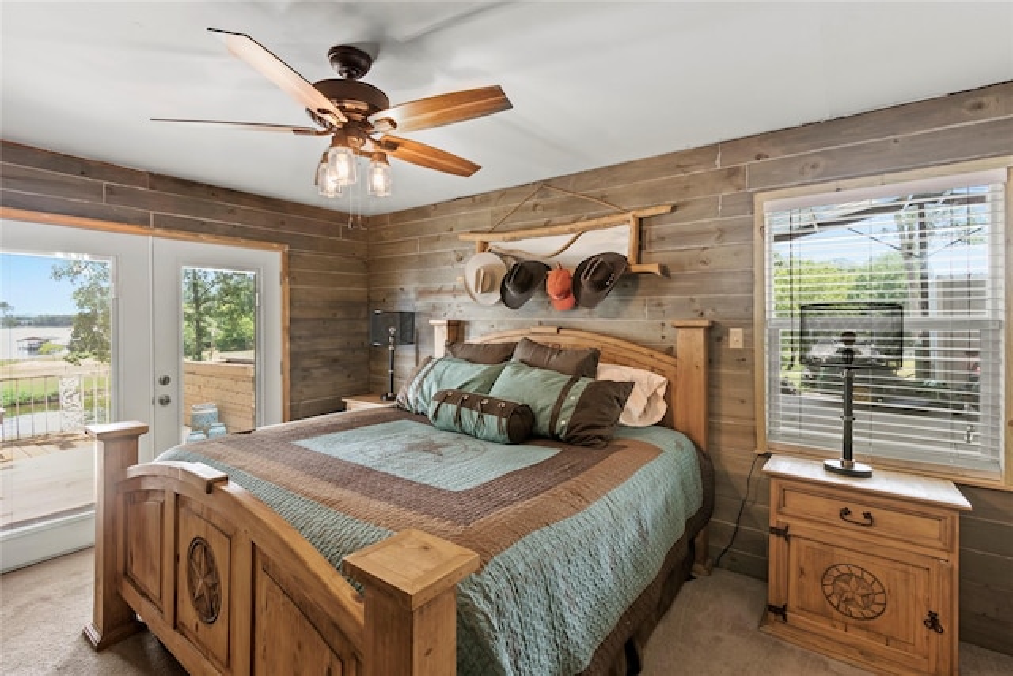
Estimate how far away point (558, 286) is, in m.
3.090
